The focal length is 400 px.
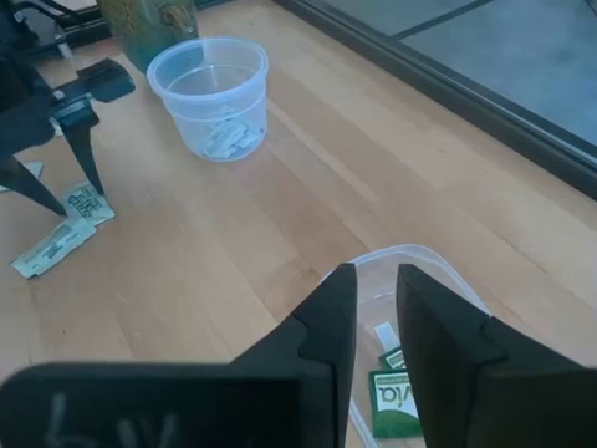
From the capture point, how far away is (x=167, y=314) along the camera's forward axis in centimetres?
31.4

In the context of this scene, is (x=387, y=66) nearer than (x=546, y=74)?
Yes

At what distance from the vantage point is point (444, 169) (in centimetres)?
38.7

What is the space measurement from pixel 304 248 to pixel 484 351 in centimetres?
28.3

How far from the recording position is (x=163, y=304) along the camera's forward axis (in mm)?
320

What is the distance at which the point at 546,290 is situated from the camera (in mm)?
293

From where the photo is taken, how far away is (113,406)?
0.119 ft

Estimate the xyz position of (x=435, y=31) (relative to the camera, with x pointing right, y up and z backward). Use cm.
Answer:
(83.6, 116.9, -237.8)

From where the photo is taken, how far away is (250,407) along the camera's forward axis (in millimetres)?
35

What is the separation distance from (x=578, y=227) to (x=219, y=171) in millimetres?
335

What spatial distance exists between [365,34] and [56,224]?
0.437 metres

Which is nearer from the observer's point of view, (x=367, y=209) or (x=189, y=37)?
(x=367, y=209)

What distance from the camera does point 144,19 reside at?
1.459 feet

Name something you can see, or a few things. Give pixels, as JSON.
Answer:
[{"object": "clear bin", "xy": [434, 266]}]

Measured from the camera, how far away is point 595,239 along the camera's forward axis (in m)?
0.317

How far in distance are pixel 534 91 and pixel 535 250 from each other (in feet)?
6.630

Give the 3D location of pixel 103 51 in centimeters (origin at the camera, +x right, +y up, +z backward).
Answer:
(-27.8, 24.7, -60.1)

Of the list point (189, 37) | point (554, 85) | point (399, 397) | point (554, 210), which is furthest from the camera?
point (554, 85)
